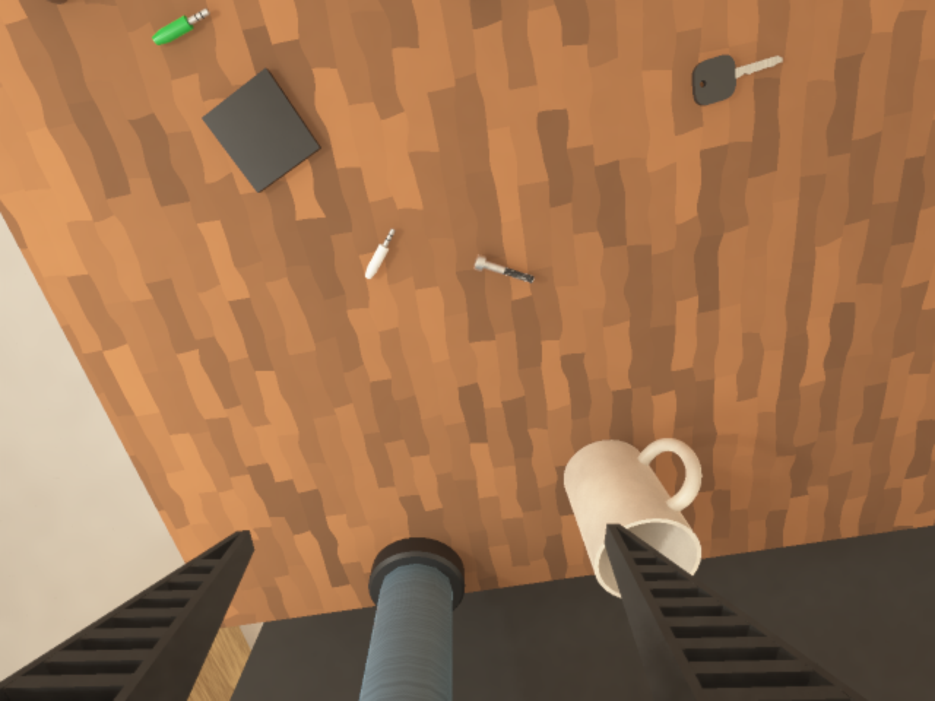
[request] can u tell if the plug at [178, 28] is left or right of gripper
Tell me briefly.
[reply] Looks like left.
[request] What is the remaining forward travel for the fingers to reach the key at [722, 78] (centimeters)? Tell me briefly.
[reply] Roughly 23.5 centimeters ahead of the tips.
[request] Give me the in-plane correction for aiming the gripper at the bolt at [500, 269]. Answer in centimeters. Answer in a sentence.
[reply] It needs 3.6 centimeters to the right and 2.4 centimeters up.
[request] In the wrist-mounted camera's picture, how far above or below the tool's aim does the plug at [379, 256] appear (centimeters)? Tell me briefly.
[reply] 3.4 centimeters up in the wrist view.
